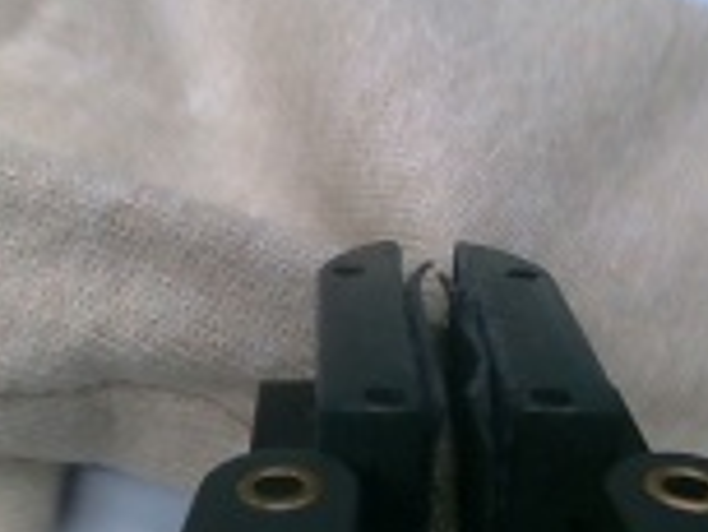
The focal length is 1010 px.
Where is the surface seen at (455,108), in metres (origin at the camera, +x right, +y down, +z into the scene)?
(0.015, -0.023, 0.147)

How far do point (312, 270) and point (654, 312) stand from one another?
4.6 centimetres

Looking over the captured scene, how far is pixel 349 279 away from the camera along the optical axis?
10.7 cm

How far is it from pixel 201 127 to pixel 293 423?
3.03 inches

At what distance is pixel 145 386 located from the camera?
0.420ft

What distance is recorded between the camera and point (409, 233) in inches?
5.30

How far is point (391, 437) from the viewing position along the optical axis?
0.080m

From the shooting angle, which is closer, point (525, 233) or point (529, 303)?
point (529, 303)

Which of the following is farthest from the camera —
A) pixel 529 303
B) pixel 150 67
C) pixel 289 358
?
pixel 150 67

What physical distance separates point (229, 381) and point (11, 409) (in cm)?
2.7

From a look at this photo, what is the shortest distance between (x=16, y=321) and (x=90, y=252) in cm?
1.2

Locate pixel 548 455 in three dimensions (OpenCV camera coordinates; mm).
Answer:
(15, 15, 79)

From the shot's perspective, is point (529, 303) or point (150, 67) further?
point (150, 67)

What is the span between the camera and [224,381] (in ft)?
0.407

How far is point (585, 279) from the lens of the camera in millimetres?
136

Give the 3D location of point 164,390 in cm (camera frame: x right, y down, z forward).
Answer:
(-2.5, 1.6, 12.9)

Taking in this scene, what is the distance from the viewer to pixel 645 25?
0.165 meters

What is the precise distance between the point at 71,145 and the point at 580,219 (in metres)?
0.074

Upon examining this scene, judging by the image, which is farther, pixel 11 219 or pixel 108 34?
pixel 108 34

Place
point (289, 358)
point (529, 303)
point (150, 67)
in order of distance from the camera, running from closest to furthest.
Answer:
point (529, 303) < point (289, 358) < point (150, 67)

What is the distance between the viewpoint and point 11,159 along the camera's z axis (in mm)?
119

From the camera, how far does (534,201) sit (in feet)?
0.462

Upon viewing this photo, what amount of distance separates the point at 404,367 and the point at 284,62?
0.285ft
